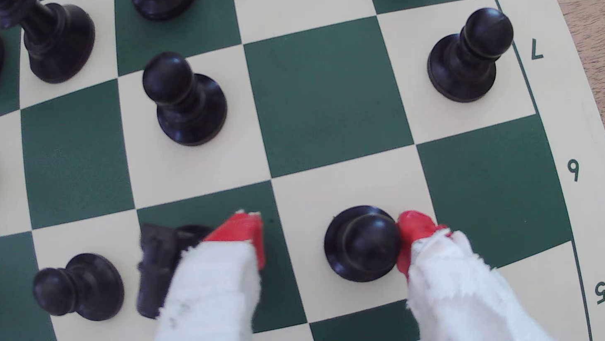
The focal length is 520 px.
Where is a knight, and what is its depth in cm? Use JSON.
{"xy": [156, 267], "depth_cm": 9.7}
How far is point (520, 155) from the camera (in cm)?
13.3
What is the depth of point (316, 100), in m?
0.13
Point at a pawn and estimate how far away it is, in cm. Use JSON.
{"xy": [364, 241], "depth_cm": 10.3}
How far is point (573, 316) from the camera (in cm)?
12.2
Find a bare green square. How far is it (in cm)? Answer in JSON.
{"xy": [328, 103], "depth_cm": 13.2}
